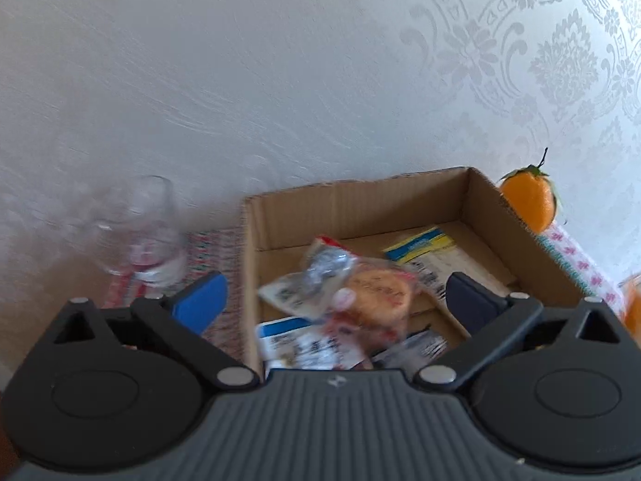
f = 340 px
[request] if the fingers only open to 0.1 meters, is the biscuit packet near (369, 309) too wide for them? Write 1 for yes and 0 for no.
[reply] 0
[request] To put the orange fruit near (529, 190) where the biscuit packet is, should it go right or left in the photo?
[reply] left
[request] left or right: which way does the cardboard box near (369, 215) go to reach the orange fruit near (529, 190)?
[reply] right
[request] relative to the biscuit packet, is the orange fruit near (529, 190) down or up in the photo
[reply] up
